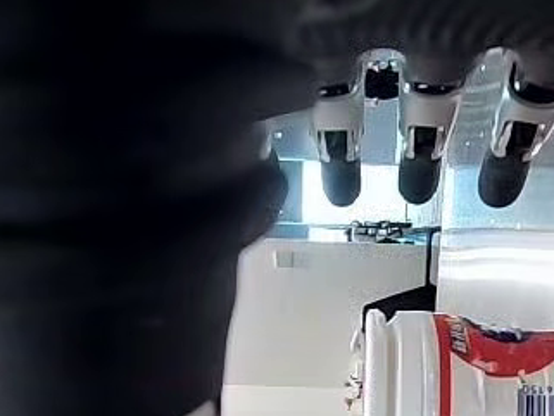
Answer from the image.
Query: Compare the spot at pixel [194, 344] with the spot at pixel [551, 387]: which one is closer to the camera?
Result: The spot at pixel [194, 344].
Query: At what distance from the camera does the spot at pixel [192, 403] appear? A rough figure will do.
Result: 59 mm.
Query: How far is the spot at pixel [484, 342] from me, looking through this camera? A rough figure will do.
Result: 145 mm.
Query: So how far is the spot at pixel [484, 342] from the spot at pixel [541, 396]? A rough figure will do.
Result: 22 mm.
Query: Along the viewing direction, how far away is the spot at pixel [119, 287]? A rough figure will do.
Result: 51 mm.
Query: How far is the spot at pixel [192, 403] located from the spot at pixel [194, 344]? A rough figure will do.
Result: 8 mm.
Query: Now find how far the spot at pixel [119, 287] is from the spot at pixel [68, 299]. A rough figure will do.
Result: 5 mm.
